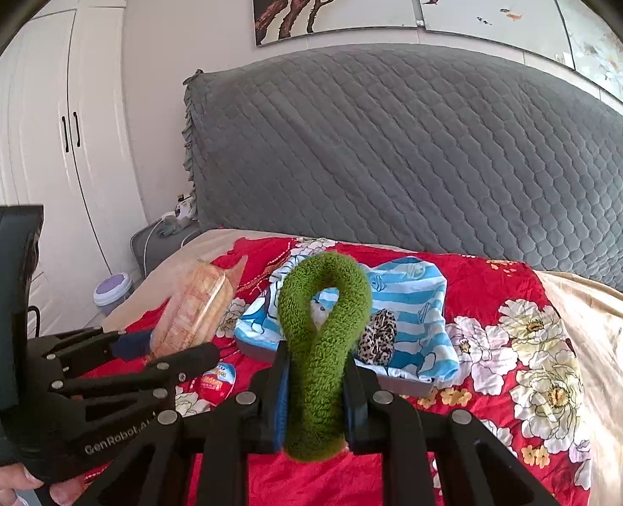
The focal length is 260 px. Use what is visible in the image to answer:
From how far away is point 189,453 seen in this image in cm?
5.5

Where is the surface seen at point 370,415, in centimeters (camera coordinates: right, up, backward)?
(1.9, -5.1, -6.8)

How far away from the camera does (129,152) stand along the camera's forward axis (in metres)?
1.236

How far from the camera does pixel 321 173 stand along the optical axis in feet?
2.277

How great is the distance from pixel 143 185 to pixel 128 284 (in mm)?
693

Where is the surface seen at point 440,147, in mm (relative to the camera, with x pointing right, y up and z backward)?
(320, 274, -554)

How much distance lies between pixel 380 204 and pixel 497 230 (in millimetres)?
333

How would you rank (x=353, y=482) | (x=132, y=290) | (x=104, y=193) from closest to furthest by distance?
(x=353, y=482) → (x=132, y=290) → (x=104, y=193)

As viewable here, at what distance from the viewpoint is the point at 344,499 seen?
0.565ft

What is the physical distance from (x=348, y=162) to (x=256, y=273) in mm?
372

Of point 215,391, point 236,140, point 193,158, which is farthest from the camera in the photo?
point 193,158

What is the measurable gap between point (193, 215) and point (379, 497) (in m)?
1.157

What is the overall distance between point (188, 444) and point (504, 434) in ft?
1.098

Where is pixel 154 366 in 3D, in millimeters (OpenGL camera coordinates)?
(-84, -57, -108)

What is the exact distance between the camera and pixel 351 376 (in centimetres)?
8.3

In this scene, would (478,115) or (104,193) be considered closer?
(478,115)

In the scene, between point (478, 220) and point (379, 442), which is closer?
point (379, 442)

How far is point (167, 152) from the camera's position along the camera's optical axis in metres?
1.220

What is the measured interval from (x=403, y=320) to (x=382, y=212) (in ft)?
1.148

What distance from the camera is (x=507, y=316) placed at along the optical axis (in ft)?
1.127

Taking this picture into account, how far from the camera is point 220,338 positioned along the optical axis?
420 millimetres

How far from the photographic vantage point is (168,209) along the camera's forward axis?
1.351m
